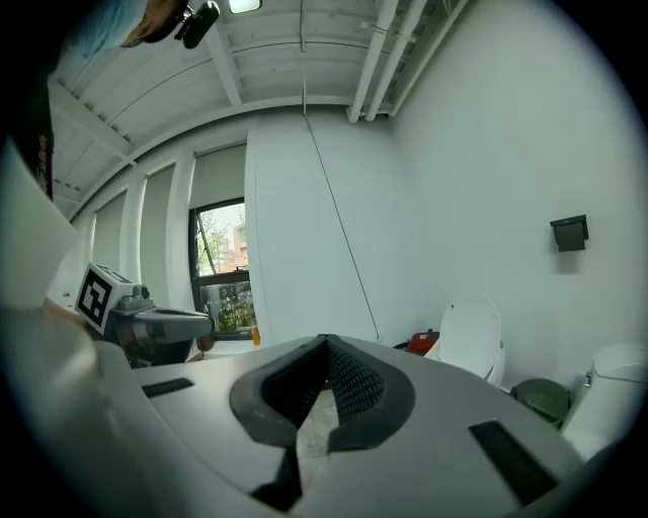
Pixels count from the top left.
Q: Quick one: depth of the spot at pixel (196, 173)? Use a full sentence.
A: The camera sees the spot at pixel (196, 173) at a depth of 51.9 in.
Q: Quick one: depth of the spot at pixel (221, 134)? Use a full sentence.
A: The camera sees the spot at pixel (221, 134) at a depth of 47.9 in.
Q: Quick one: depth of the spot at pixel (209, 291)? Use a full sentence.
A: The camera sees the spot at pixel (209, 291) at a depth of 54.4 in.
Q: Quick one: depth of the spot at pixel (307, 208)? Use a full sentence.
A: The camera sees the spot at pixel (307, 208) at a depth of 47.1 in.
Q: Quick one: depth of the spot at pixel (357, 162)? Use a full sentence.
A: The camera sees the spot at pixel (357, 162) at a depth of 50.7 in.
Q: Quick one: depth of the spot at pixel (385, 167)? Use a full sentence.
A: The camera sees the spot at pixel (385, 167) at a depth of 52.0 in.
